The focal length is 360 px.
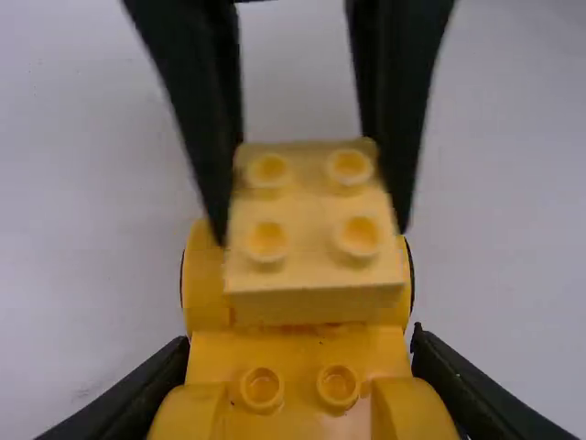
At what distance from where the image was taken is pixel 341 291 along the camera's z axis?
6.4cm

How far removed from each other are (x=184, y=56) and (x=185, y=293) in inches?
2.02

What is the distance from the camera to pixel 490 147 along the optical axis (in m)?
0.163

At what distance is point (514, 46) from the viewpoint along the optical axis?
0.733ft

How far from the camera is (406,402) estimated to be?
67mm

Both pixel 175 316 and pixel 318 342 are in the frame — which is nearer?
pixel 318 342

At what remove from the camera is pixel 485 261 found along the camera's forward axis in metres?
0.125

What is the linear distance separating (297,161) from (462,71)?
17.1 centimetres

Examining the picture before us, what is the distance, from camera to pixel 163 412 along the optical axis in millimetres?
65

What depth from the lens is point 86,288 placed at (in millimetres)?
115

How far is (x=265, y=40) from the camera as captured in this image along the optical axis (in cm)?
22.0

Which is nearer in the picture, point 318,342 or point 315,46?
point 318,342

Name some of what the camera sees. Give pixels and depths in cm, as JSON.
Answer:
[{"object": "pale yellow block", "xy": [311, 220], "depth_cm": 6.9}]

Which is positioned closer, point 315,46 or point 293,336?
point 293,336

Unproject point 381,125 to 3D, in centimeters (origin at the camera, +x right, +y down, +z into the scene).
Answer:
(1.5, -1.9, 6.7)

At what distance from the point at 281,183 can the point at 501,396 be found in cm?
5.5

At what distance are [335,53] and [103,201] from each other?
0.153m

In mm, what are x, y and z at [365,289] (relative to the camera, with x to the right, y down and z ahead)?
(11, 12, 63)
